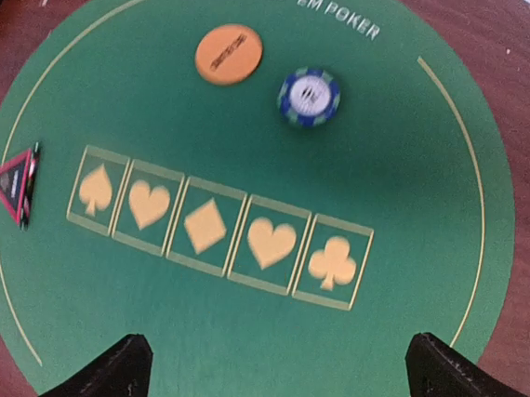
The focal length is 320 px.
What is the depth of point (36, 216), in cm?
21.0
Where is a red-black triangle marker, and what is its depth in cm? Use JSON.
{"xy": [12, 180], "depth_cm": 20.2}
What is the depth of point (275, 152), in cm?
21.5
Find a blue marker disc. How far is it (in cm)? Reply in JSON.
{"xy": [310, 92], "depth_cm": 20.5}
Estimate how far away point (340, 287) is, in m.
0.207
